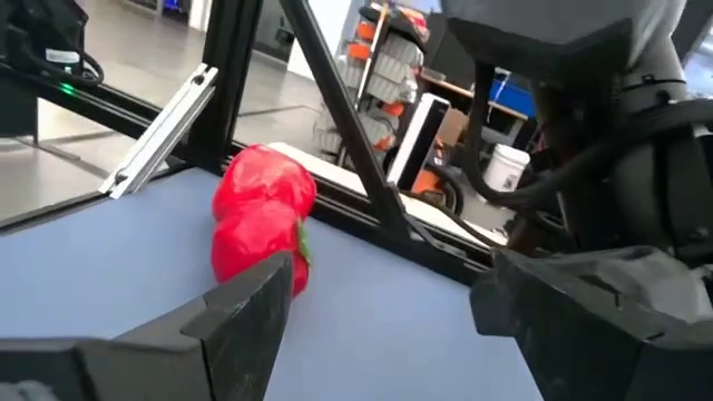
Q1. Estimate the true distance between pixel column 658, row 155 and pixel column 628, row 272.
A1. The distance is about 7.1 centimetres.

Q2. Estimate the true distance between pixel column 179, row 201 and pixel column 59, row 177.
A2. The distance is about 180.4 centimetres.

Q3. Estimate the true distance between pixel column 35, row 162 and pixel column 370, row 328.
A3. The distance is about 213.2 centimetres.

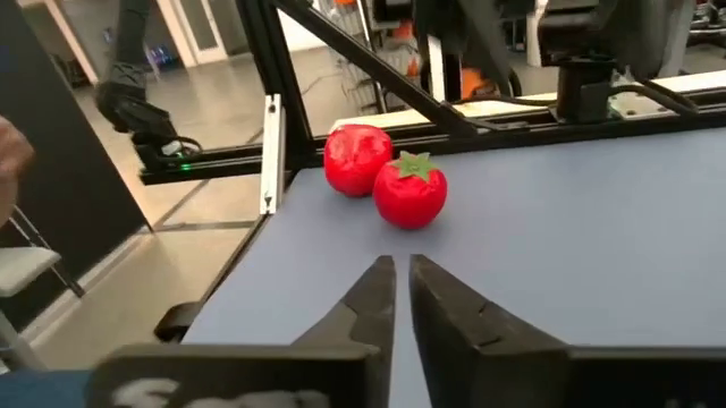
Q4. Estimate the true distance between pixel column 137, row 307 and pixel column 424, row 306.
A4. The distance is about 188.2 centimetres.

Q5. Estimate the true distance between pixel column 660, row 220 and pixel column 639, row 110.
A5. The distance is about 17.4 centimetres.

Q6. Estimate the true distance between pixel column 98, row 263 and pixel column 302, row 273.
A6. The distance is about 213.0 centimetres.

